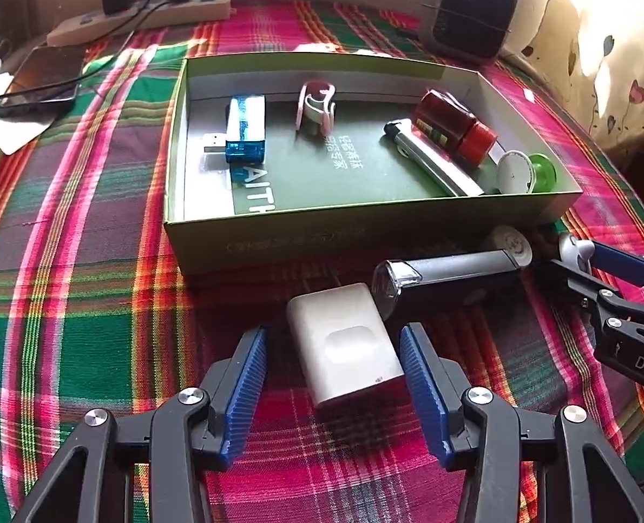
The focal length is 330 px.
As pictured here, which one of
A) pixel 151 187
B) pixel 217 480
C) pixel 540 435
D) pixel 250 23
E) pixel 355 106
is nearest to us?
pixel 540 435

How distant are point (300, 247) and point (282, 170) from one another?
61mm

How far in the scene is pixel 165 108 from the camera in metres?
0.20

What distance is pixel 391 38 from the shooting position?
345 mm

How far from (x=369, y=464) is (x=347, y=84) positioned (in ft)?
0.78

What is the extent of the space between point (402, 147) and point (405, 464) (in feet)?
0.58

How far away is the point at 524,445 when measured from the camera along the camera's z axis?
0.06 metres

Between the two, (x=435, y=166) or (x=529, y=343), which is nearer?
(x=529, y=343)

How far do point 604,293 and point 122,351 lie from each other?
21.5cm

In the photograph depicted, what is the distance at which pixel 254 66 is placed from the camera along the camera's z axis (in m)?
0.20

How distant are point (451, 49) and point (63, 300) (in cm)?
44.6

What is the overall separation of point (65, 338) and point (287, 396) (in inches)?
3.91

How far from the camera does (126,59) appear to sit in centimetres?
24.0

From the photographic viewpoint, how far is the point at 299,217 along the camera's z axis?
119 millimetres

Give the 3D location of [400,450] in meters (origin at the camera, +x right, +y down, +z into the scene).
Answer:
(0.029, 0.073, 0.110)

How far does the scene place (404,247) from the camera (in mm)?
158

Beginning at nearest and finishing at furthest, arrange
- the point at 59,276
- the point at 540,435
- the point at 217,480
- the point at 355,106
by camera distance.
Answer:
the point at 540,435 → the point at 217,480 → the point at 59,276 → the point at 355,106

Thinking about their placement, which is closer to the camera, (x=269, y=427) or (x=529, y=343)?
(x=269, y=427)

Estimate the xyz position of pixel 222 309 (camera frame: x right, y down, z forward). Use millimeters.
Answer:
(-41, 20, 131)

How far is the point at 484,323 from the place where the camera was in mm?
146

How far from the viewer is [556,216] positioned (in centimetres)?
18.3

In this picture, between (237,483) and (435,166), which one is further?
(435,166)

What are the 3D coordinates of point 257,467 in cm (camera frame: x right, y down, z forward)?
(-2.3, 7.3, 10.1)
